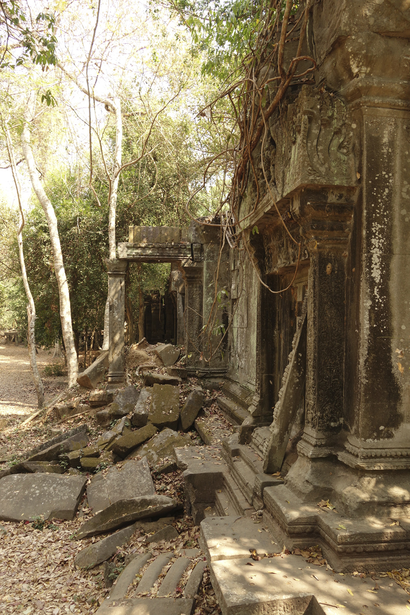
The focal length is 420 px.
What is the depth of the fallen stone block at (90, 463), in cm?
668.8
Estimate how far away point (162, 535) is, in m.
4.340
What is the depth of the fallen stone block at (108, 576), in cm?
387.5
